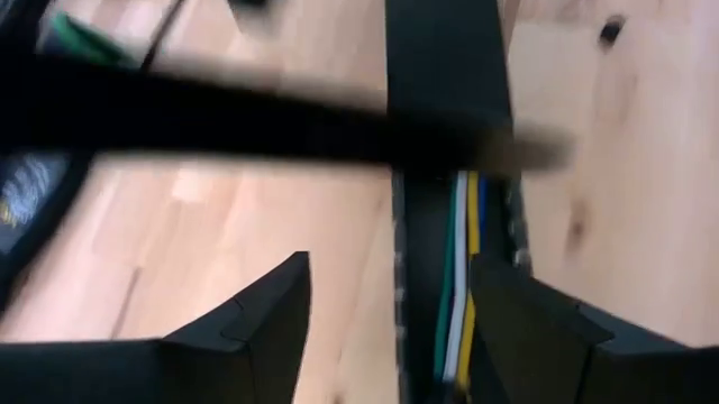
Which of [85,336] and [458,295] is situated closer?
[458,295]

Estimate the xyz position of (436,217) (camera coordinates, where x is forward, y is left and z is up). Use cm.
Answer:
(15.3, -3.1, -0.5)

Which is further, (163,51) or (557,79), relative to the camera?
(163,51)

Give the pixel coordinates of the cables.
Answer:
(458, 303)

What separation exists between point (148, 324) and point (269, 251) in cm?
8.3

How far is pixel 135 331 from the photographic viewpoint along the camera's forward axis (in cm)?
20.8

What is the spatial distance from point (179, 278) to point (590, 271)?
0.217m

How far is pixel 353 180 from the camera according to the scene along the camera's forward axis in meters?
0.203

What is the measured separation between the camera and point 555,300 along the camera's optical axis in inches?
2.85

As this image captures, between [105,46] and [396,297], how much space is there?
246mm

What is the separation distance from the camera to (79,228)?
0.767ft

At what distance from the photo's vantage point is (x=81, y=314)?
218 millimetres

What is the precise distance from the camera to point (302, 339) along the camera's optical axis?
90 millimetres

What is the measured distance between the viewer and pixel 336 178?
205 mm

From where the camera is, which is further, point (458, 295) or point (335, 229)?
point (335, 229)

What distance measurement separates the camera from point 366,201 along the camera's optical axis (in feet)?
0.650

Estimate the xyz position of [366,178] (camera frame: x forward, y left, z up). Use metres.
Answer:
(0.201, -0.002, 0.015)

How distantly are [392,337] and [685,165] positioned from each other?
0.531 ft
